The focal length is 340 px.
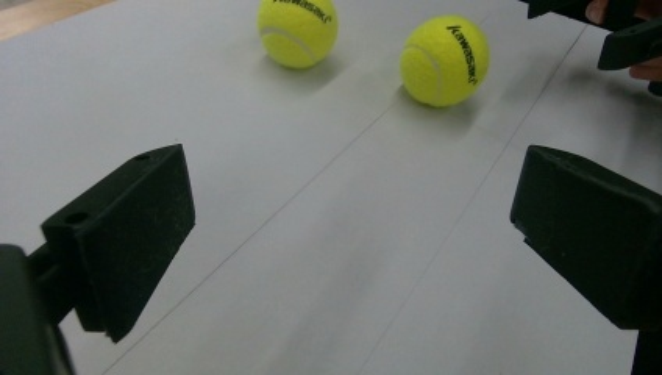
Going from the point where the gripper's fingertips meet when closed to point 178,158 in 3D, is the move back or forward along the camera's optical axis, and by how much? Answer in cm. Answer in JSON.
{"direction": "back", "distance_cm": 2.3}

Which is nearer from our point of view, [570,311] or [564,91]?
[570,311]

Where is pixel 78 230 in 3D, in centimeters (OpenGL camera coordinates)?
(-4.2, -0.7, -5.6)

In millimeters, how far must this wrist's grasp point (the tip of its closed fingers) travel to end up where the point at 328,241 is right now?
102

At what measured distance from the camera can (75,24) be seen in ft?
1.034

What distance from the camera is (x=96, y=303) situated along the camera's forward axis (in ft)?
0.199

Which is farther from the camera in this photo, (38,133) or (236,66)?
(236,66)

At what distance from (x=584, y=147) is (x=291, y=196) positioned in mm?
237

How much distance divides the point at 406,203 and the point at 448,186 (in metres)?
0.036

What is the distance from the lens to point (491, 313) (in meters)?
0.184

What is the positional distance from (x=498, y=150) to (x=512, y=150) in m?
0.012

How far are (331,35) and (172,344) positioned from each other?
0.788 feet

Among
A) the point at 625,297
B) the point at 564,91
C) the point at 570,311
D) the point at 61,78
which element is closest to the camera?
the point at 625,297

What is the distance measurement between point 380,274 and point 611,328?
129mm

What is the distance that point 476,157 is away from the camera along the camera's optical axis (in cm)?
25.3

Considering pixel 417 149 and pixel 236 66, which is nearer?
pixel 417 149

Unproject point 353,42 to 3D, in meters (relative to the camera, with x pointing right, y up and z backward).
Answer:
(0.023, 0.143, -0.333)

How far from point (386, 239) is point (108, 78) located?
0.838 feet

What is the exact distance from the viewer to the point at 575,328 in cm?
18.3

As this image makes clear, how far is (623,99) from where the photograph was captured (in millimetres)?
309

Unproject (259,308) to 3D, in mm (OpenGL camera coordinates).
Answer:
(-37, -63, -177)

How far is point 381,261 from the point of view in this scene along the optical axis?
19.8cm

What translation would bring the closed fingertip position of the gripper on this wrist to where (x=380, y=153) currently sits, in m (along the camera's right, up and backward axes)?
(0.031, 0.020, -0.140)

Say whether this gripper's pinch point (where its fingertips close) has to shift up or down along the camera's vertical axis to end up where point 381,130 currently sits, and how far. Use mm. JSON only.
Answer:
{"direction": "up", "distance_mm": 40}

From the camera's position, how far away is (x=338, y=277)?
19.0 cm

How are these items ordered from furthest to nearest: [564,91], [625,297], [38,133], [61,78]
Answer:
[564,91]
[61,78]
[38,133]
[625,297]

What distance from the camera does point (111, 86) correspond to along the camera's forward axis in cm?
26.8
